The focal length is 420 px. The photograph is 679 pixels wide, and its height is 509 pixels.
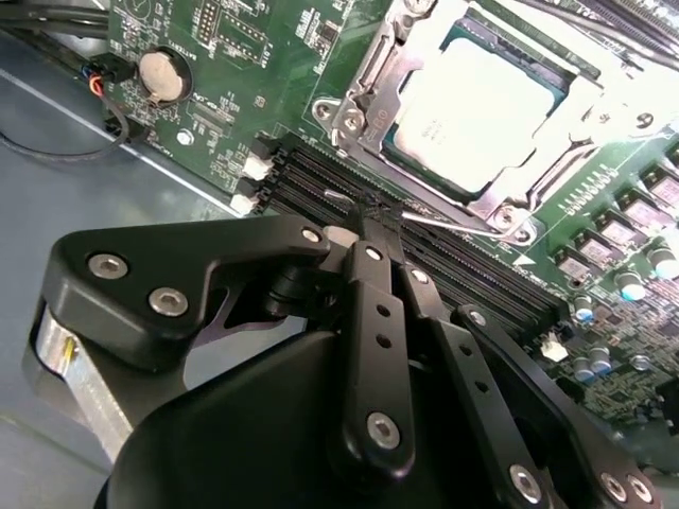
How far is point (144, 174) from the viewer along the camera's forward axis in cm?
19.2

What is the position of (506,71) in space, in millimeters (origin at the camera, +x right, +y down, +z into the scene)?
(53, -56, 130)

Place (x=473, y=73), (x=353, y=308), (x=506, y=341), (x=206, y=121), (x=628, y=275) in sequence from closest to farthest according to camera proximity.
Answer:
(x=353, y=308), (x=506, y=341), (x=473, y=73), (x=628, y=275), (x=206, y=121)

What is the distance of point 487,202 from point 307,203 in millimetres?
77

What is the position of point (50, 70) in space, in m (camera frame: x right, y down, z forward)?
(-0.144, -0.091, 0.208)

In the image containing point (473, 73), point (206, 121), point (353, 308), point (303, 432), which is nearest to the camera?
point (303, 432)

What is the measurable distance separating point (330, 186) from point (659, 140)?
0.386 feet

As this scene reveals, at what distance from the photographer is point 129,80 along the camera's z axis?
0.185 meters

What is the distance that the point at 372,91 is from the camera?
150mm

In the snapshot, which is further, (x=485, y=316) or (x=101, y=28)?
(x=101, y=28)

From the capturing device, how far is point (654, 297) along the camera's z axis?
0.550ft

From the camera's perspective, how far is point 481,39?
13.0cm

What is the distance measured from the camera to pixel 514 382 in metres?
0.101

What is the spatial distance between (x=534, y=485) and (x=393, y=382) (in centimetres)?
2.6

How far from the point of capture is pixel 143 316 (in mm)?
67

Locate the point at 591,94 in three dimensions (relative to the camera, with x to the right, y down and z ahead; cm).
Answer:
(7.9, -4.9, 12.9)

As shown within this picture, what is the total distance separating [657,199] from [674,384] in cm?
9.7

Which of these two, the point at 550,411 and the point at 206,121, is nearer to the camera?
the point at 550,411

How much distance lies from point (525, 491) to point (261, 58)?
159mm

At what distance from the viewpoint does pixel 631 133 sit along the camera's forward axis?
135 mm

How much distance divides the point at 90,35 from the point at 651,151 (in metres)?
0.231

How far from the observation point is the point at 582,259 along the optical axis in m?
0.164

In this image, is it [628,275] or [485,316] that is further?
[628,275]
